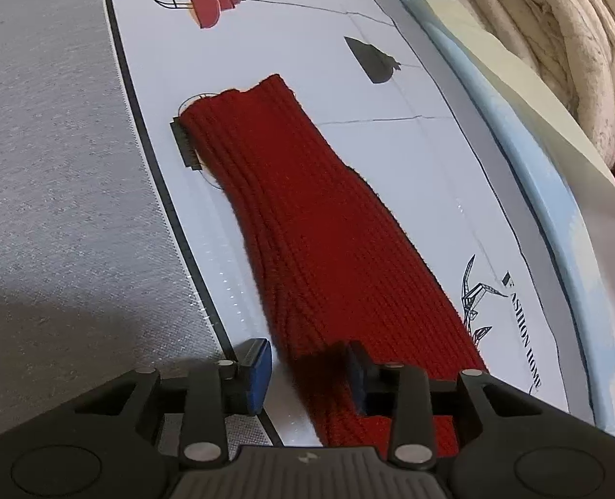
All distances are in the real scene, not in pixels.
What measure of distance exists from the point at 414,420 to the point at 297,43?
0.889ft

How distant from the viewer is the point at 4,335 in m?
0.105

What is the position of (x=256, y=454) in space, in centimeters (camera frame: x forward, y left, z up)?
(5.9, 1.0, -3.8)

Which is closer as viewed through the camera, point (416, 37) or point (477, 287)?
point (477, 287)

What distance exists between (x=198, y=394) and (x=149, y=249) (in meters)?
0.091

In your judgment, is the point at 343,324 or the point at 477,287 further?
the point at 477,287

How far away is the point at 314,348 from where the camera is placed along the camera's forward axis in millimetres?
166

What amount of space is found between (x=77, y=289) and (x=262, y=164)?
110 millimetres

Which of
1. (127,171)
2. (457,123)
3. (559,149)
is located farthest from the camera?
(559,149)

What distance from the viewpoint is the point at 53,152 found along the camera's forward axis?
13.8 centimetres

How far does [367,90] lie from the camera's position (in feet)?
0.899

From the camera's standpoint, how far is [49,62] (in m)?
0.146

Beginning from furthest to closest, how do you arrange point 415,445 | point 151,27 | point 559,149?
point 559,149, point 151,27, point 415,445

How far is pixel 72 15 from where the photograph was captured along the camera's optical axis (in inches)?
6.28

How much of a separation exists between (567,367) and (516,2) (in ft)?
1.907

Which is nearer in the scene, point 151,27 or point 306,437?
point 306,437

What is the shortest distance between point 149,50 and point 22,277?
5.93 inches

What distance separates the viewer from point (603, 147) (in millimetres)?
391

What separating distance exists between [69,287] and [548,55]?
67.0 centimetres

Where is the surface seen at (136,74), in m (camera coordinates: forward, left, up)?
(0.173, 0.098, 0.101)

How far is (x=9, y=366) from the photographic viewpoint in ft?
0.335

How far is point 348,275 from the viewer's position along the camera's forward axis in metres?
0.188

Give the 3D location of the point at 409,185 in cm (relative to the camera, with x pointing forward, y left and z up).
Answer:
(26.0, -7.6, 4.8)
